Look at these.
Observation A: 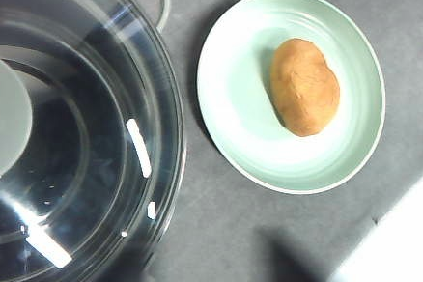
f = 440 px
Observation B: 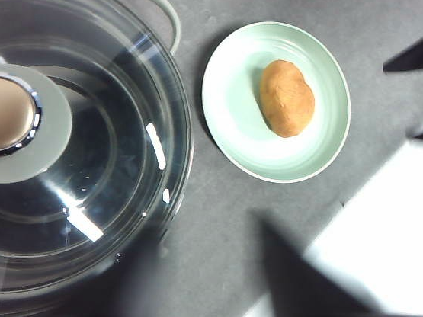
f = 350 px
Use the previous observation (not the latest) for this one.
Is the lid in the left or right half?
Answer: left
